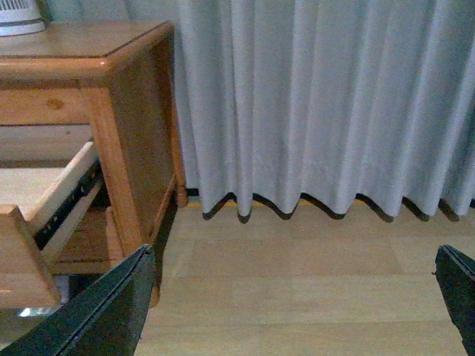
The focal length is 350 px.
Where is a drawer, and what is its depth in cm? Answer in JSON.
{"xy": [48, 102], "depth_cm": 47.1}
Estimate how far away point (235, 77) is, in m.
0.777
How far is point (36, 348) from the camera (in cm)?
6.3
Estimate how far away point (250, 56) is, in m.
0.748
